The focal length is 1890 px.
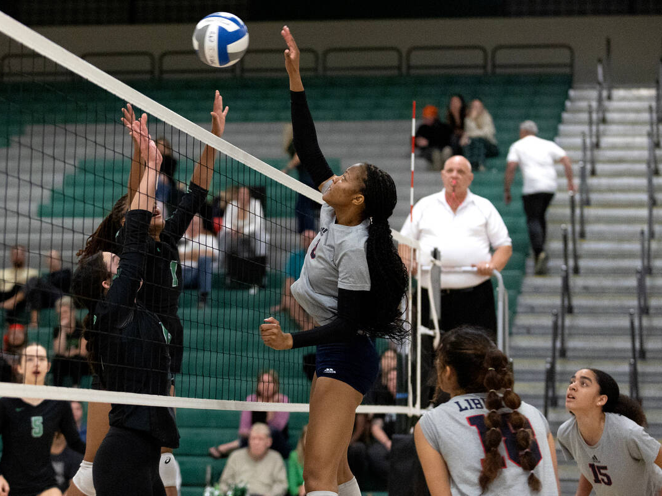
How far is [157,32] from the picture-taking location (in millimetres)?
37164

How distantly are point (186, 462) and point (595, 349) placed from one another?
454cm

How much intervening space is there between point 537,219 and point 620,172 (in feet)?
13.9

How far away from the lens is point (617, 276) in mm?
22126

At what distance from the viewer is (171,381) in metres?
7.94

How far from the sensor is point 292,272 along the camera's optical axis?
19.2 metres

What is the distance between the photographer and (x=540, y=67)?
114ft

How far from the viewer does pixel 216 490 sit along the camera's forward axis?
16.5 m

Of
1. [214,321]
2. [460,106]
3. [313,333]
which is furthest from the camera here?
[460,106]

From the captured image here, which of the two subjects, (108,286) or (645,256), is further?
(645,256)

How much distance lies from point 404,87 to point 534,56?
3.05 metres

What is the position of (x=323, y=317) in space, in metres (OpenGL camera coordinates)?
(-0.03, -0.29, -7.81)

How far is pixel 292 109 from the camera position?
8.51 metres

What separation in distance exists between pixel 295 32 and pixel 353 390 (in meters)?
29.4

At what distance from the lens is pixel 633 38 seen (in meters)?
34.4

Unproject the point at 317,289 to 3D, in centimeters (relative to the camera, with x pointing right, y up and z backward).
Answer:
(-5, -17, -783)

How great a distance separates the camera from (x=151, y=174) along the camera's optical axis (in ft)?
24.9

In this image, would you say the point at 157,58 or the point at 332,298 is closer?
the point at 332,298

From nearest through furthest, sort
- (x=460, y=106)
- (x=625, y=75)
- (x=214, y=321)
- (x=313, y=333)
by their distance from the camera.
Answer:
(x=313, y=333), (x=214, y=321), (x=460, y=106), (x=625, y=75)

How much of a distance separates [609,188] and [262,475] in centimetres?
981

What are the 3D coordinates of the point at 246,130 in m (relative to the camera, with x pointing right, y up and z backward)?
(-1.39, 1.93, -31.05)

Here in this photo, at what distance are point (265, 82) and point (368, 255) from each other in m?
27.5

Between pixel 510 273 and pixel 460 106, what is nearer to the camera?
pixel 510 273
